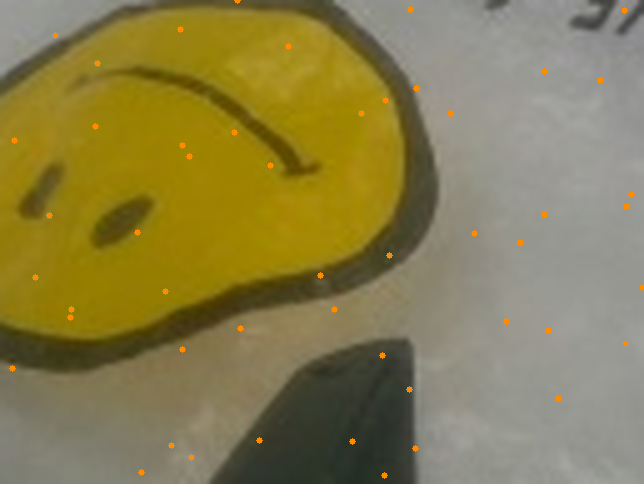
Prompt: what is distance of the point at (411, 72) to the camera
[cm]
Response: 23.6 centimeters

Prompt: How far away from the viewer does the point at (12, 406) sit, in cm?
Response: 19.9 centimeters

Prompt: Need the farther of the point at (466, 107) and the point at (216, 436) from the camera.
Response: the point at (466, 107)

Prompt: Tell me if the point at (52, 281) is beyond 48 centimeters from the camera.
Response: no

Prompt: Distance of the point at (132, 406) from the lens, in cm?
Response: 19.3 centimeters

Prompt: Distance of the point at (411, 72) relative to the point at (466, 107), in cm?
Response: 1.6 centimeters

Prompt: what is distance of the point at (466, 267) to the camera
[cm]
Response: 20.0 centimeters

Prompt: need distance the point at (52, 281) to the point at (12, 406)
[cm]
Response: 2.2 centimeters

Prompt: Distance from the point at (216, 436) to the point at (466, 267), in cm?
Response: 5.3 centimeters

